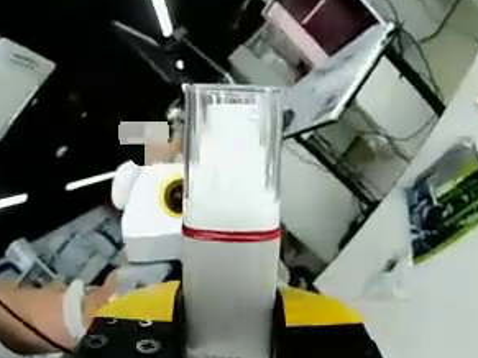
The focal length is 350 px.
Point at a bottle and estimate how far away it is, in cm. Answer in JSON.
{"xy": [230, 258], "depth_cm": 9.1}
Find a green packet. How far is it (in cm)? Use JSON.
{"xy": [449, 197], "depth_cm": 32.1}
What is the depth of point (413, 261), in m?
0.303
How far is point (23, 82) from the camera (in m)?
2.554
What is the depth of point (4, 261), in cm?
390.8
